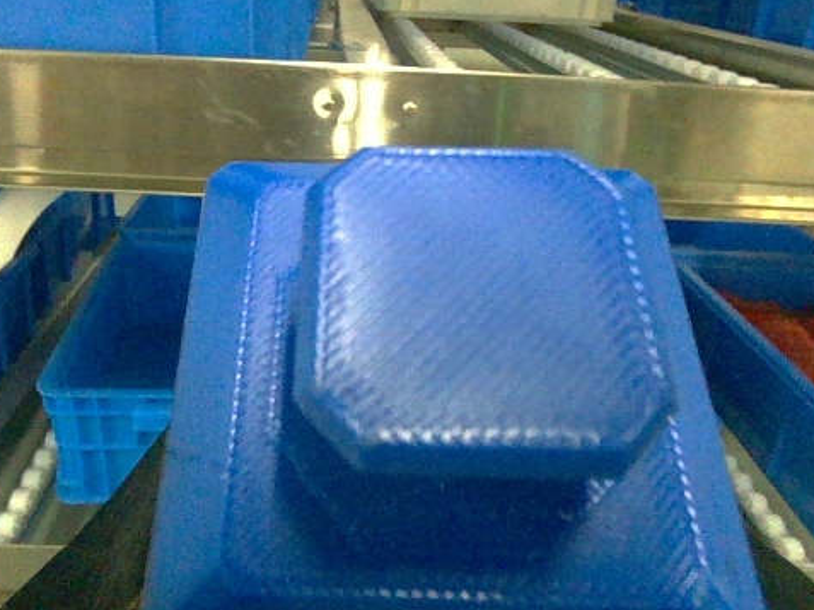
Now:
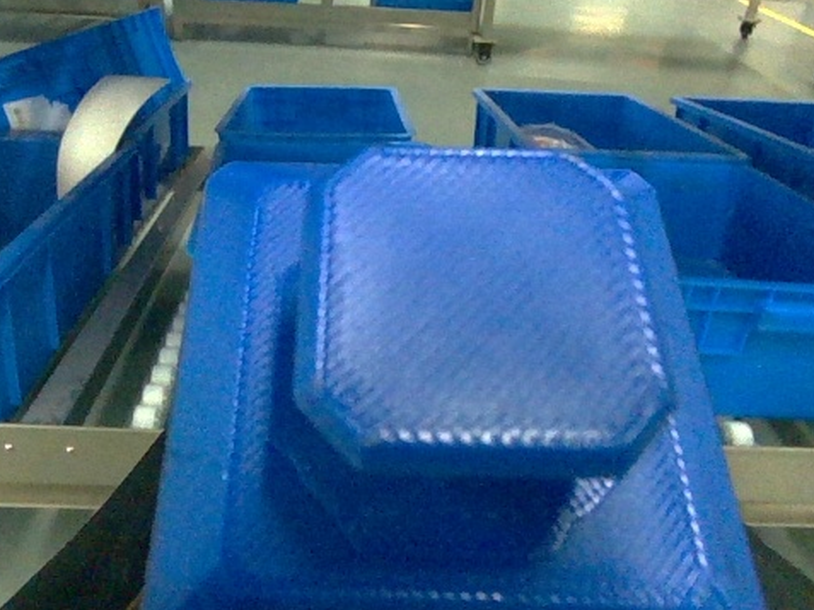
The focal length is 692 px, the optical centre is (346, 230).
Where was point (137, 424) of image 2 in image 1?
out of view
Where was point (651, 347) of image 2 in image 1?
on the gripper
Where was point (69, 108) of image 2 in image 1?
out of view
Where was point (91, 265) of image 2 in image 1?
out of view
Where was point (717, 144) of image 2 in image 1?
hidden
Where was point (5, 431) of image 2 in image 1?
out of view
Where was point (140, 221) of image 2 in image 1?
[50, 307]
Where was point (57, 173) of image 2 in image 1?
out of view
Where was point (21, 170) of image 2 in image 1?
out of view
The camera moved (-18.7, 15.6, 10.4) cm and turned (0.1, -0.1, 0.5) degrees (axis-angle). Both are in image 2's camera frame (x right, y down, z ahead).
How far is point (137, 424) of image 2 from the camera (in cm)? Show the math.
Match in image 1: out of view, so can't triangulate
Depth by eye: about 67.9 cm
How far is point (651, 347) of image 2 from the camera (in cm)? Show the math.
Match in image 1: it moves with the camera, so can't triangulate
Depth by eye: about 6.2 cm
